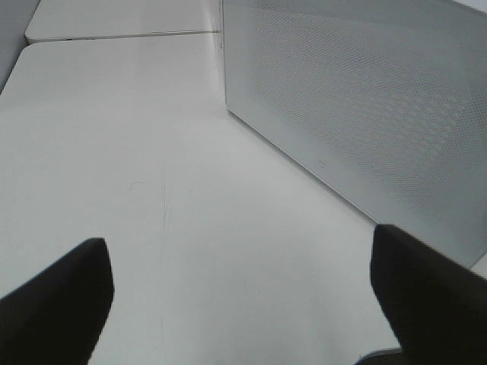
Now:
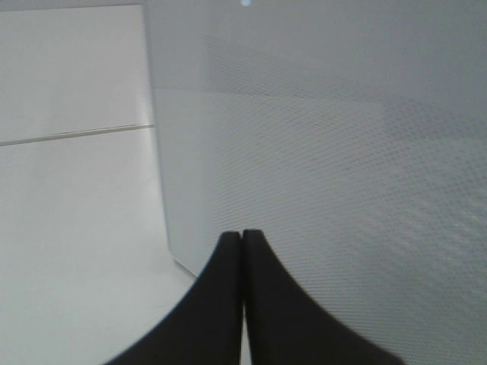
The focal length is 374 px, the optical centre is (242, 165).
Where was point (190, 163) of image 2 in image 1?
[241, 46]
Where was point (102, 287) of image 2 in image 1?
[187, 122]
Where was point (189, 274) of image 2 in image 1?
[238, 120]
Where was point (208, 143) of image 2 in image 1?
[251, 33]
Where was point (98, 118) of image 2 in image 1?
[177, 23]
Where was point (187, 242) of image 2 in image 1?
[236, 98]
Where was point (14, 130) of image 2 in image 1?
[121, 29]
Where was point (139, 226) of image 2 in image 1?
[207, 94]
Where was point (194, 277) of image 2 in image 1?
[242, 122]
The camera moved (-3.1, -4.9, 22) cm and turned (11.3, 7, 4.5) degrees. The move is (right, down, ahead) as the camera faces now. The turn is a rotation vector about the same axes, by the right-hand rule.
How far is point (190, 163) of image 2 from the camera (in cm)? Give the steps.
Match in image 1: (241, 46)
Lens distortion: small
Corrected for the turn = (241, 46) rotated by (-11.3, -7, -4.5) degrees = (190, 125)
Shift in y = 125 - 163 = -38 px
Pixels from centre = 125 - 165 = -40 px
Depth = (focal length · move down - pixels from centre · move ahead) / shift = (374 · (-4.9) - (-40) · 22) / (-38) = (-1832.6 - (-880)) / (-38) = -952.6 / (-38) = 25.1 cm
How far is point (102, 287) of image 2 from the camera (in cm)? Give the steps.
Match in image 1: (187, 122)
Lens distortion: small
Corrected for the turn = (187, 122) rotated by (-11.3, -7, -4.5) degrees = (139, 202)
Shift in y = 202 - 287 = -85 px
Pixels from centre = 202 - 165 = 37 px
Depth = (focal length · move down - pixels from centre · move ahead) / shift = (374 · (-4.9) - 37 · 22) / (-85) = (-1832.6 - 814) / (-85) = -2646.6 / (-85) = 31.1 cm
